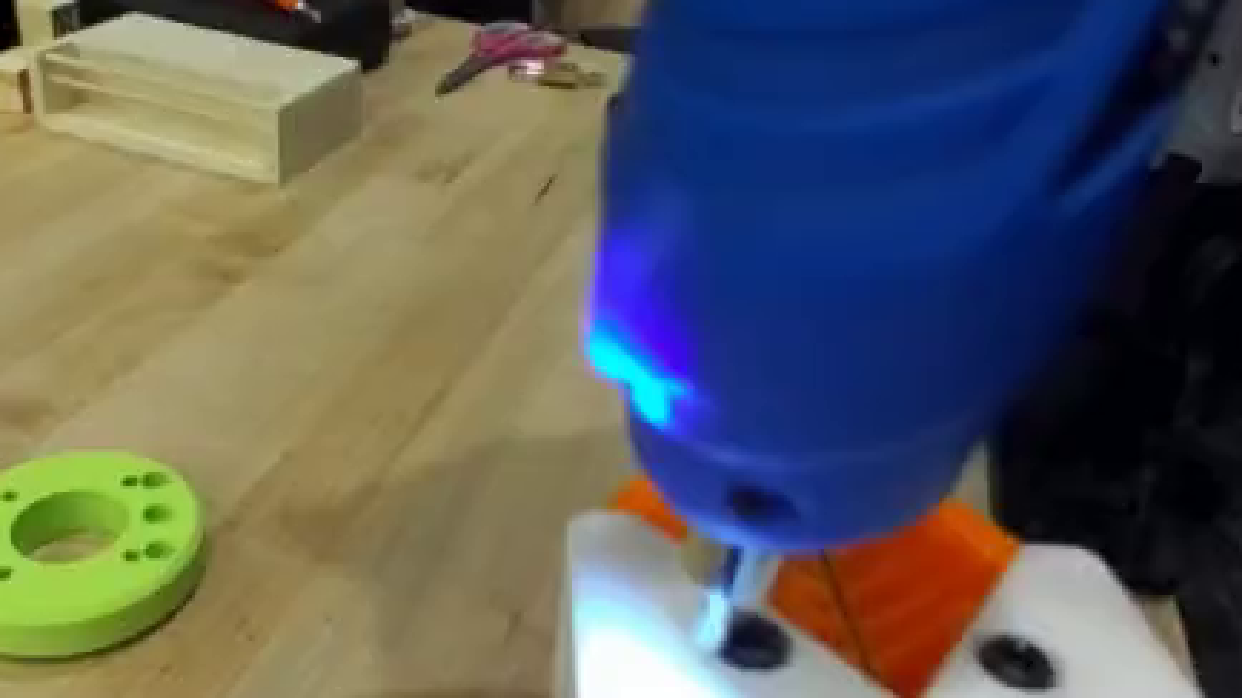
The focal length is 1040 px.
object length the wooden block: 21.8 cm
closer one (the screw, the screwdriver): the screwdriver
the lime-green disc compared to the wooden block, nearer: the lime-green disc
